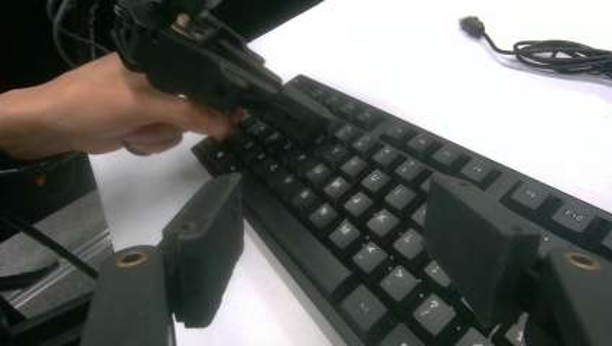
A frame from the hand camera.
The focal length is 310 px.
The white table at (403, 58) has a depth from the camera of 31.4 cm.
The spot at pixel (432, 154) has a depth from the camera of 19.4 cm.
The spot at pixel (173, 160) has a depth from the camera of 29.4 cm.
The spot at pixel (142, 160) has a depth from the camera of 30.7 cm.
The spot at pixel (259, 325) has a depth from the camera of 16.9 cm.
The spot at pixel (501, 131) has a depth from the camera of 21.7 cm.
